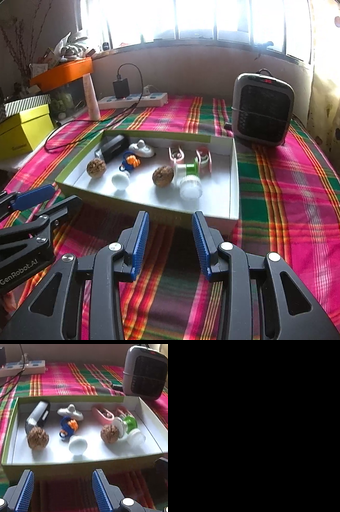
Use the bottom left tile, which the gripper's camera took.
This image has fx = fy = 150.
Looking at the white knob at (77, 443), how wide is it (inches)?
about 1.0 in
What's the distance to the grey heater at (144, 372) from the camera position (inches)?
about 11.4 in
